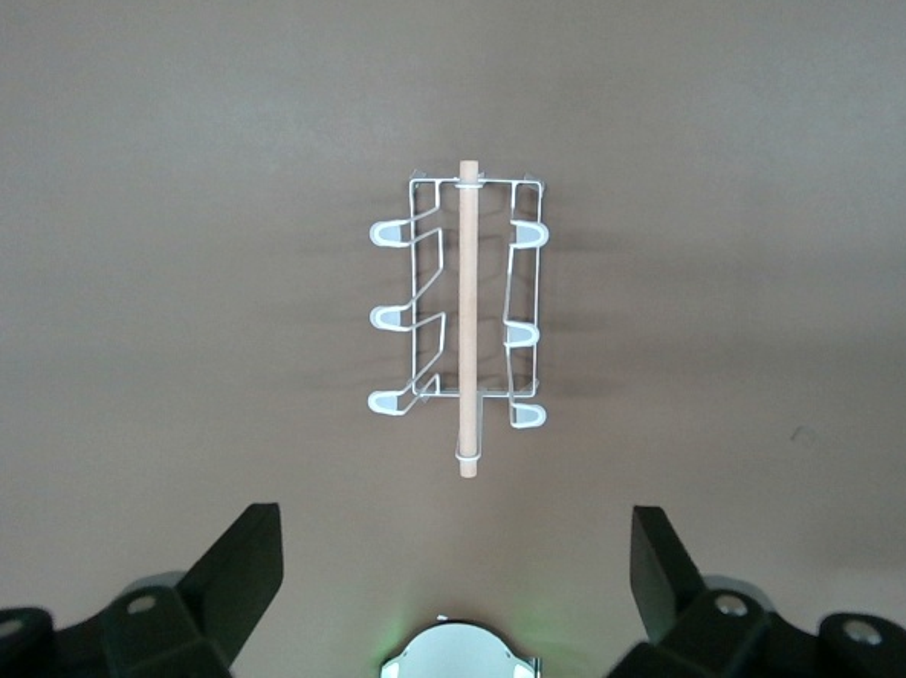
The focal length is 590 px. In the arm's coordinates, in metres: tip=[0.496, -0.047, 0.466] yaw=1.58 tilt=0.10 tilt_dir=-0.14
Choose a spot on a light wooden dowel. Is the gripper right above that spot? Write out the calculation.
Light wooden dowel: pixel (469, 167)
Spot straight below the gripper: (490, 295)
Gap right in the image ≈ -0.009 m
Gap up in the image ≈ 0.120 m
Image right, in the arm's axes = (cos(yaw), sin(yaw)) = (cos(1.58), sin(1.58)) = (-0.009, 1.000)
Image up, in the arm's axes = (-sin(yaw), cos(yaw)) = (-1.000, -0.009)
Move = gap right × image right + gap up × image up = -0.009 × (-0.009, 1.000) + 0.120 × (-1.000, -0.009) = (-0.120, -0.010) m
Target = tip + move = (0.496, -0.047) + (-0.120, -0.010) = (0.376, -0.057) m
Length of the move = √((-0.120)² + (-0.010)²) = 0.120 m
Lined up (within 0.02 m)? 0.120 ≥ 0.02, so no
